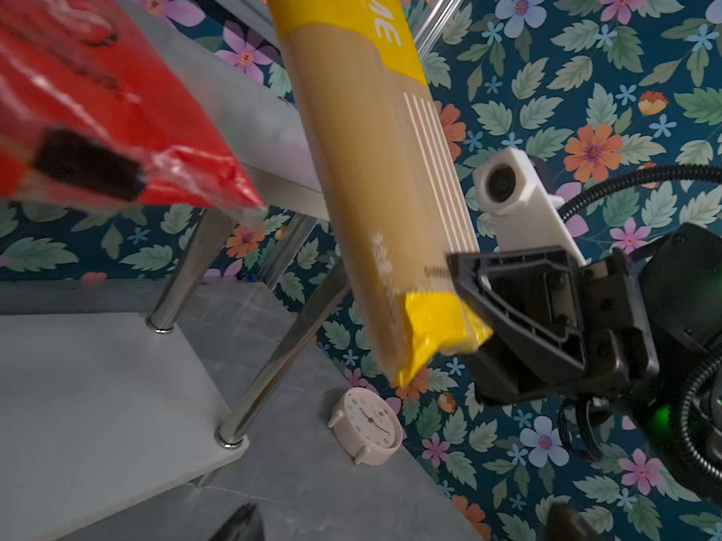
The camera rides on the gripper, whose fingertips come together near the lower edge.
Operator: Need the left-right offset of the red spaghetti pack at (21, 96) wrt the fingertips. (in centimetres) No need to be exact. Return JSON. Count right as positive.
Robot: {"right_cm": -7}
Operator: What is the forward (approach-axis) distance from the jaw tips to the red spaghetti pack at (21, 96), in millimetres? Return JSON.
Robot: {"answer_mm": 15}
